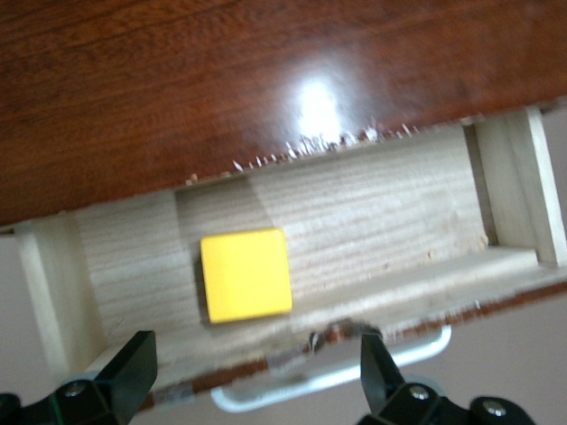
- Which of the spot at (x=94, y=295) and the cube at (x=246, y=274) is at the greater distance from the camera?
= spot at (x=94, y=295)
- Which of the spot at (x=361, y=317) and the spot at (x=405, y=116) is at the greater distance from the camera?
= spot at (x=361, y=317)
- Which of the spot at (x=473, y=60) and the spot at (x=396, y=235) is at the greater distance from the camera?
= spot at (x=396, y=235)
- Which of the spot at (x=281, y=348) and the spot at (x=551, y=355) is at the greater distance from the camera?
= spot at (x=551, y=355)
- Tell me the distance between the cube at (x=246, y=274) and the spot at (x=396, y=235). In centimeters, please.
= 12.3
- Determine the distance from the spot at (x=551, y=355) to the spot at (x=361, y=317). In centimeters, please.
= 21.5
